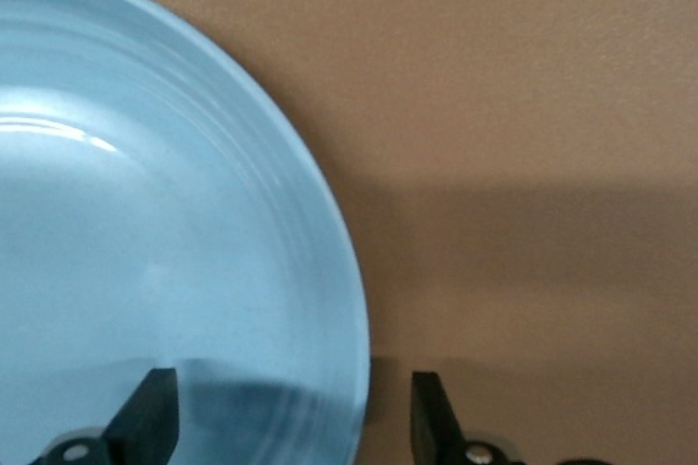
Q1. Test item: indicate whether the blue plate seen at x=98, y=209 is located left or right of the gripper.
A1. left

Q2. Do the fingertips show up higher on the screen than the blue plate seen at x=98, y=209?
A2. no

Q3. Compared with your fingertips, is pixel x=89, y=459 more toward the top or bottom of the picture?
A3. bottom

